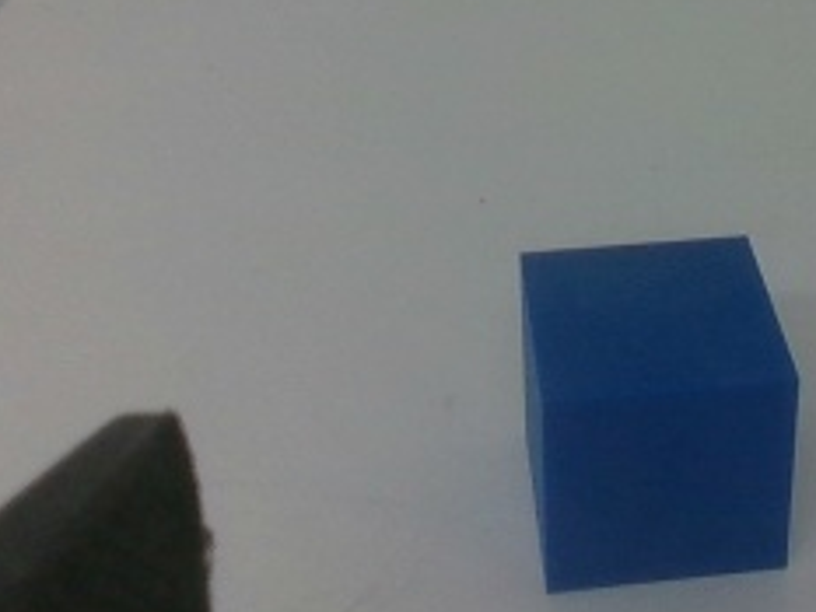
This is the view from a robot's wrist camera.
I'm wondering whether the blue cube is less wide than 0.041 m.
Answer: no
How far is the blue cube from me, looking through this camera? Give it in metres.
Answer: 0.311
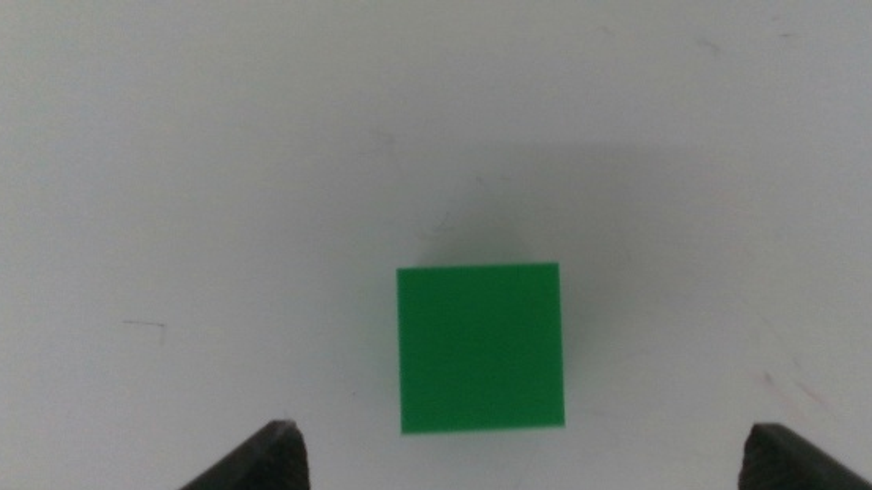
I'm wondering whether the green cube is less wide than 0.07 m.
Answer: yes
How far is the green cube from me, looking through this camera? Give it in metres.
Answer: 0.222
